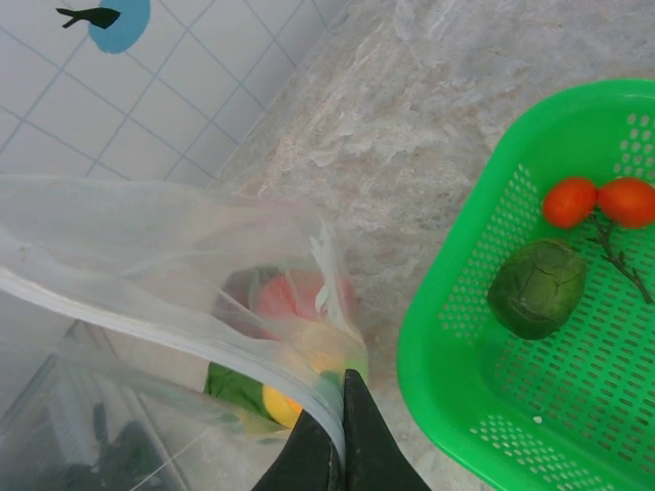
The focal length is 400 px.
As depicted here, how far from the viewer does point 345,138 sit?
0.489 m

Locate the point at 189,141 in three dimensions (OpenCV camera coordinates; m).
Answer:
(-0.208, -0.153, 0.585)

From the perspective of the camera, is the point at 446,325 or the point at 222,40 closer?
the point at 446,325

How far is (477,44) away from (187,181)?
17.25 inches

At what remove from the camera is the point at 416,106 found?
45.7cm

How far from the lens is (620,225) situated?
0.986ft

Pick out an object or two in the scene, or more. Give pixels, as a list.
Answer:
- zip-top bag (154, 230)
- zipper (177, 338)

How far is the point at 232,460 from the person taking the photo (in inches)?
15.47

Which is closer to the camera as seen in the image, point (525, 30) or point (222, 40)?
point (525, 30)

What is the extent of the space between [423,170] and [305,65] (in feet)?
0.893

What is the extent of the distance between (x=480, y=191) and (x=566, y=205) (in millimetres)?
80

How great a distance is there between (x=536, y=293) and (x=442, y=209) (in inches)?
5.62

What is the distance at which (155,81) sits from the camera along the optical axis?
0.512 m

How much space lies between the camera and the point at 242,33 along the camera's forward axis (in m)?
0.558

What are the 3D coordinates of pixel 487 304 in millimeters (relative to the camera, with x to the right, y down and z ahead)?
(123, 46, 314)

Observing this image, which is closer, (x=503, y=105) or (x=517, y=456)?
(x=517, y=456)

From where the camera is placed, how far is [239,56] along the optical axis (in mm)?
574

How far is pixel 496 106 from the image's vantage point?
1.341ft
